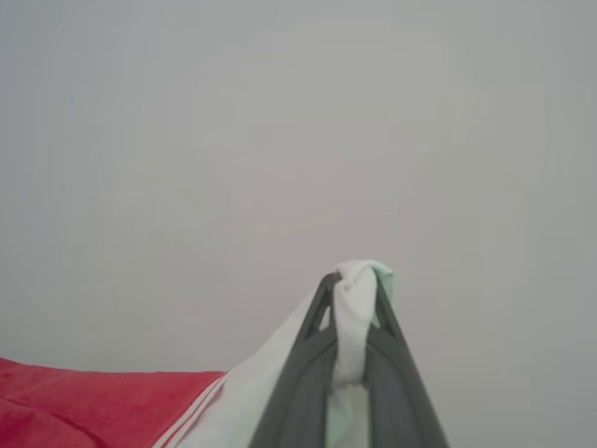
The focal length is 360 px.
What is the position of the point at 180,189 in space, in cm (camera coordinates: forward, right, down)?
(47.7, -14.6, -4.3)

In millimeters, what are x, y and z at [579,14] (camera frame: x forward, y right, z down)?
(301, 258, -194)

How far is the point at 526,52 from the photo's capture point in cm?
32.1

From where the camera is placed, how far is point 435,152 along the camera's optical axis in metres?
0.372

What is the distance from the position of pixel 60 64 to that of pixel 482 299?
0.582 meters

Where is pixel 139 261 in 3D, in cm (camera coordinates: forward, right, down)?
(52.9, -21.6, 5.1)

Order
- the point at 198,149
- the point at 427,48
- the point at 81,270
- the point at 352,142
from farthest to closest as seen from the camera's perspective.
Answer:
the point at 81,270 > the point at 198,149 > the point at 352,142 > the point at 427,48

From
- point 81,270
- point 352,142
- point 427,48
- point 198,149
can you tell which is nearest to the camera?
point 427,48

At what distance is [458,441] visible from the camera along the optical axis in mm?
461

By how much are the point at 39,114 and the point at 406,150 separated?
473mm

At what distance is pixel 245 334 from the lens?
51.2 cm

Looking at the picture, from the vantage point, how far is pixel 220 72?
41.9 centimetres

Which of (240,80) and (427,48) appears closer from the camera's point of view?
(427,48)

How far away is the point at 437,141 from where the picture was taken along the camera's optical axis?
0.368 m

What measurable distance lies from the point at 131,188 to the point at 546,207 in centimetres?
49.5

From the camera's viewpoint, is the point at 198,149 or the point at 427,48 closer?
the point at 427,48

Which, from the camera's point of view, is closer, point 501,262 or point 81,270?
point 501,262

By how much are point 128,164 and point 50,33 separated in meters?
0.179

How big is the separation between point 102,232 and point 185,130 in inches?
7.91

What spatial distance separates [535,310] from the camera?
382 millimetres

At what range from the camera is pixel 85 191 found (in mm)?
521

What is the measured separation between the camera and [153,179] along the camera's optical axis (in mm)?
484

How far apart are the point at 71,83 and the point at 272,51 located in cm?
26.5
